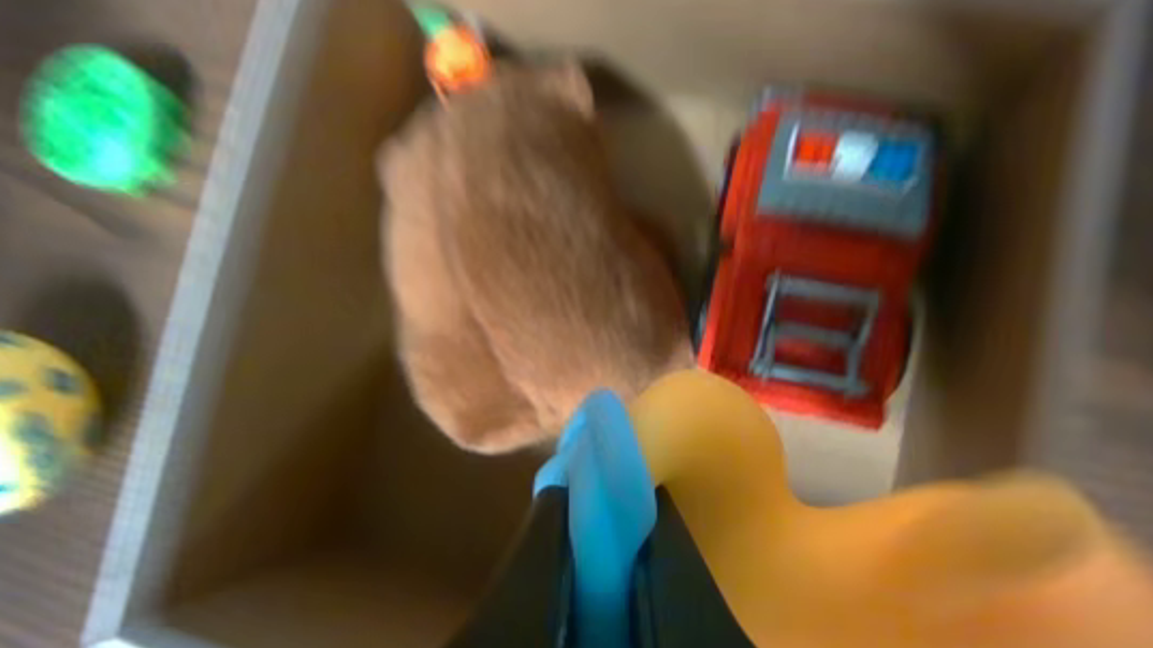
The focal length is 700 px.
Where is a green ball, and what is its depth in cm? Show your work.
Pixel: (104, 127)
Opposite edges: (80, 184), (128, 60)
Size in the image = √((128 - 80)² + (184 - 60)²) = 133 px
Physical size ≈ 5.2 cm
Distance = focal length × physical size / size in the image = 700 × 5.2 / 133 = 27.4 cm
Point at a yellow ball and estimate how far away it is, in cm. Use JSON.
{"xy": [5, 391], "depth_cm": 23.4}
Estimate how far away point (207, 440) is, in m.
0.17
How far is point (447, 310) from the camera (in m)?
0.17
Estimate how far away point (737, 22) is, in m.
0.18
